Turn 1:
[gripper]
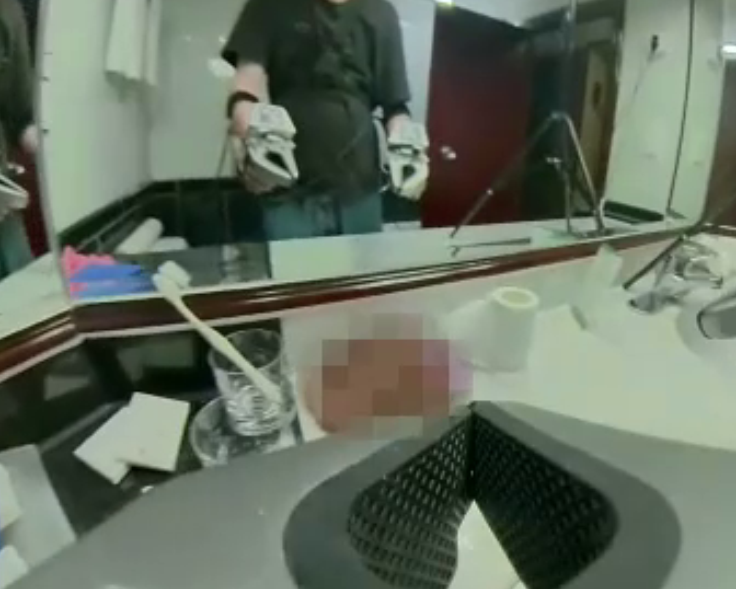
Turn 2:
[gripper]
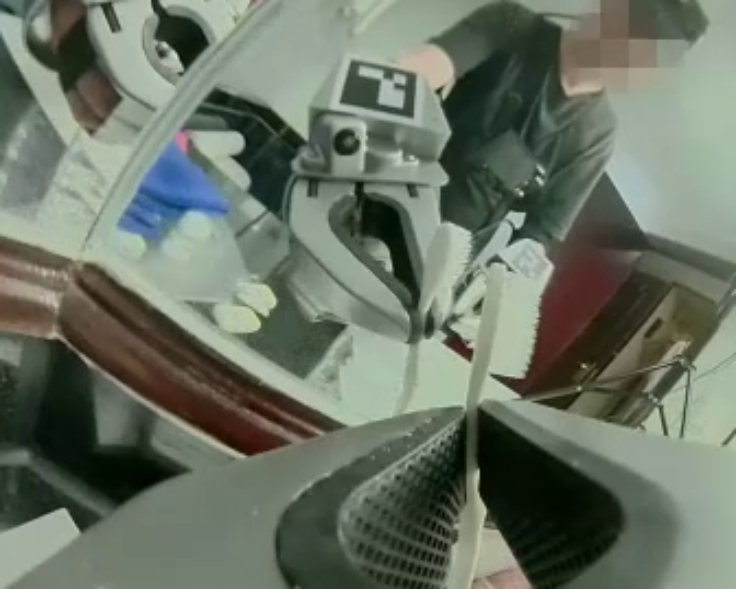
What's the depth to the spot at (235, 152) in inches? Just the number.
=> 45.9
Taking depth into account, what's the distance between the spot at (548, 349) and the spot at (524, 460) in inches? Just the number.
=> 84.1
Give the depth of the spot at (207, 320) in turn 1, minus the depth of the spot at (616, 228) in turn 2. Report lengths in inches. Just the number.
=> -48.0
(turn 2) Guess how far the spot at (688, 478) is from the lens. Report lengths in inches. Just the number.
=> 1.6
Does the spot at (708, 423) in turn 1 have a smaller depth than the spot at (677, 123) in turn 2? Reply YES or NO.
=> YES
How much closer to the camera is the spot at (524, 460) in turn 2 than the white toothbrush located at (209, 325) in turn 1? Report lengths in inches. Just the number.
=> 11.9
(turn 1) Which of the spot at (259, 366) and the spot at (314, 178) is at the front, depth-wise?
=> spot at (259, 366)
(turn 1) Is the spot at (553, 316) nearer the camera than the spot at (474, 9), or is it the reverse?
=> spot at (553, 316)
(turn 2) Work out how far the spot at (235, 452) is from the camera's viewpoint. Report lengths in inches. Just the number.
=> 5.5
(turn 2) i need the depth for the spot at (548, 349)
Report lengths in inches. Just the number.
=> 74.4
